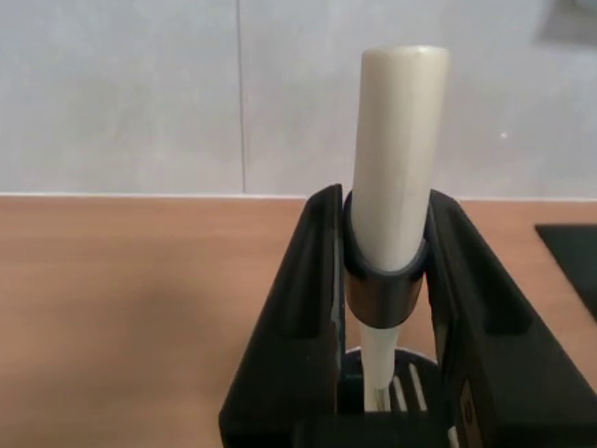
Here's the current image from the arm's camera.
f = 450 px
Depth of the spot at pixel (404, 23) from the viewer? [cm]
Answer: Depth: 60 cm.
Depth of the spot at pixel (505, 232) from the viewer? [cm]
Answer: Depth: 67 cm.
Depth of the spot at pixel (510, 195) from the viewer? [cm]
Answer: Depth: 78 cm.
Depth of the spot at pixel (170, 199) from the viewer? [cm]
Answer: Depth: 76 cm.
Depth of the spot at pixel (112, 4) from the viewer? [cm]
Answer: Depth: 60 cm.
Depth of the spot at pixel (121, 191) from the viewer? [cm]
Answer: Depth: 77 cm.
